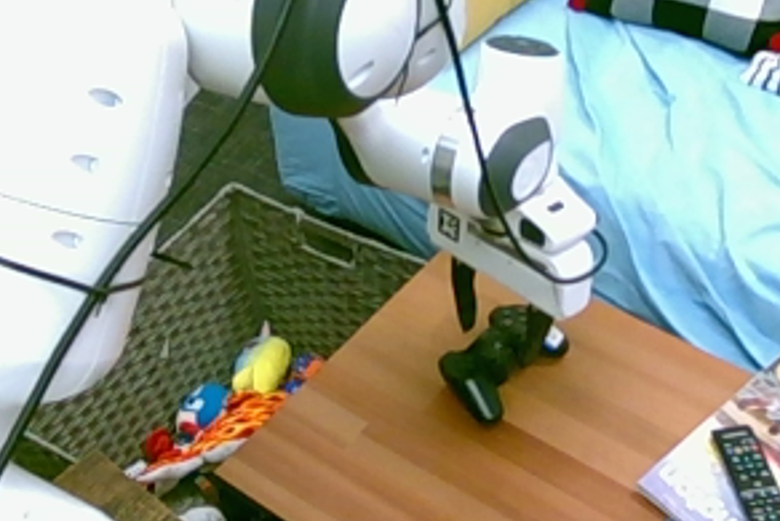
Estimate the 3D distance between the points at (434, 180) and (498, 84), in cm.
10.0
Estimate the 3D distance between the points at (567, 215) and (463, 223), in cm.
13.4
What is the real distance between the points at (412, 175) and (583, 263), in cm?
20.0
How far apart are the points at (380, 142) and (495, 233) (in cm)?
17.6
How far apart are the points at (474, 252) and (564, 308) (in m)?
0.13
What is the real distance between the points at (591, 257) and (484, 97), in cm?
20.2
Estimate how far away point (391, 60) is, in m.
0.51
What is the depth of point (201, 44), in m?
0.51
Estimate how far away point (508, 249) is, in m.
1.04
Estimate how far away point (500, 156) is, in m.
0.86
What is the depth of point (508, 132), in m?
0.87
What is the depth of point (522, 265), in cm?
103.1
